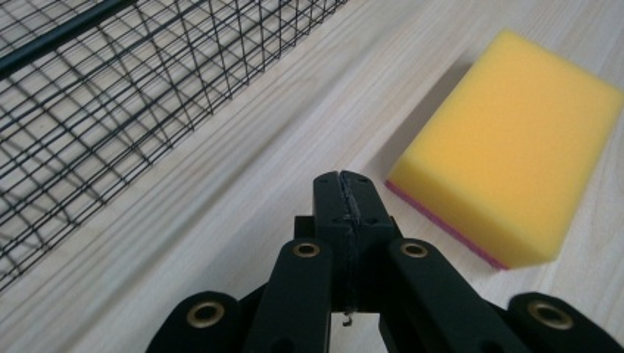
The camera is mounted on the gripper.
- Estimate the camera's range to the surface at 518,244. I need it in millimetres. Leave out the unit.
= 126
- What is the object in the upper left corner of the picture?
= It is a dark wire mesh object that looks like a basket.
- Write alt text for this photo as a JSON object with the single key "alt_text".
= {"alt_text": "A black robot gripper above a pale wood-grain surface, with a yellow sponge on the right and a dark wire mesh basket at the upper left."}
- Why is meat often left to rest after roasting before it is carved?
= Resting lets the meat hold on to more of its juices when it is cut.
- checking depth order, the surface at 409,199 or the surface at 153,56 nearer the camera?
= surface at 409,199
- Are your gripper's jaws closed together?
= Yes, the two jaws are closed against each other.
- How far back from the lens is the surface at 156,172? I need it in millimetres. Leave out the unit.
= 155
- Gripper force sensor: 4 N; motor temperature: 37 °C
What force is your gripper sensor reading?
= 4 N
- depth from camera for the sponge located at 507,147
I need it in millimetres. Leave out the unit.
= 139
